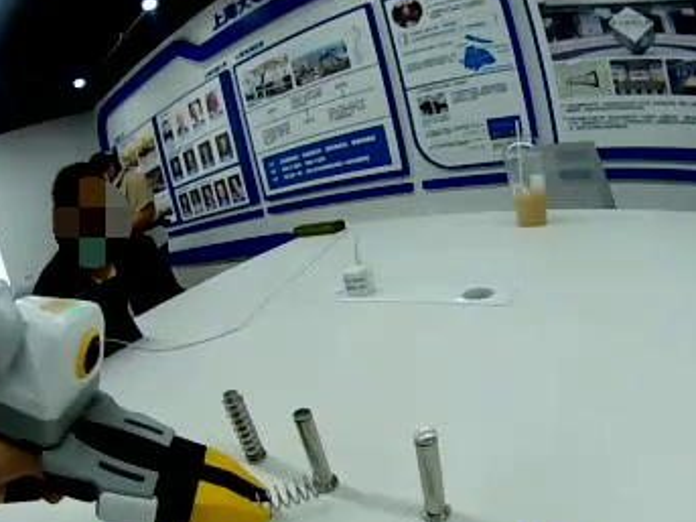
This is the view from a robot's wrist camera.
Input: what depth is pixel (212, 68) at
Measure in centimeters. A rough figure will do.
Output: Close to 300 centimeters.
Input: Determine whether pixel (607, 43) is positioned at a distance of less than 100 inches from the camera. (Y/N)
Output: Y
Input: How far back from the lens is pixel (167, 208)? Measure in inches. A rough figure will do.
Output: 153 inches.
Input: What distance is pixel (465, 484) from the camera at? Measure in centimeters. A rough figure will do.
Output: I'd estimate 22 centimeters.
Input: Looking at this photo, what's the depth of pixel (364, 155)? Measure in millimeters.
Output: Maybe 2561 millimeters.
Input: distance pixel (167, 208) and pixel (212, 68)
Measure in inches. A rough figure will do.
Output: Somewhere around 59 inches.
